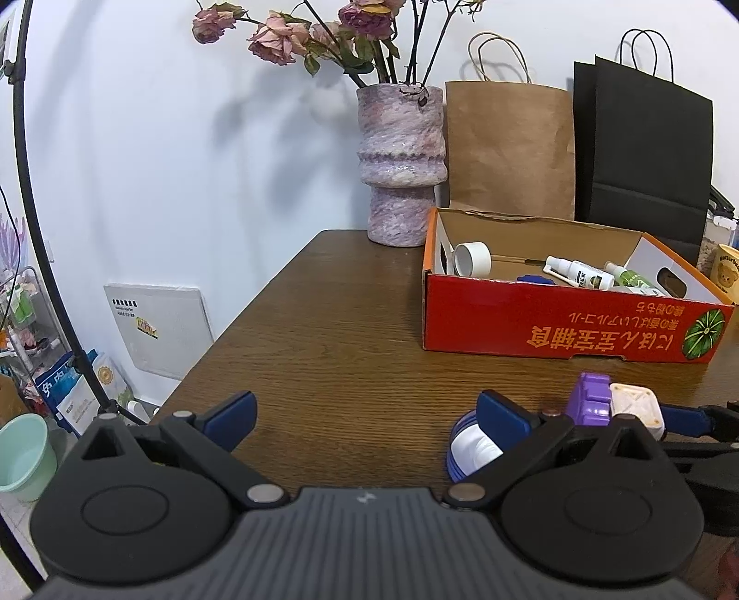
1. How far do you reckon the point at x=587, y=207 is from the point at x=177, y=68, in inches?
32.4
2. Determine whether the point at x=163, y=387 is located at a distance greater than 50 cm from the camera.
Yep.
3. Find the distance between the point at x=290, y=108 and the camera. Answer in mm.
544
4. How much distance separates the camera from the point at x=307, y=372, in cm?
27.0
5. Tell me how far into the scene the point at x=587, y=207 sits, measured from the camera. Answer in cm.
42.4
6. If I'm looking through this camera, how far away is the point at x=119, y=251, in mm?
782
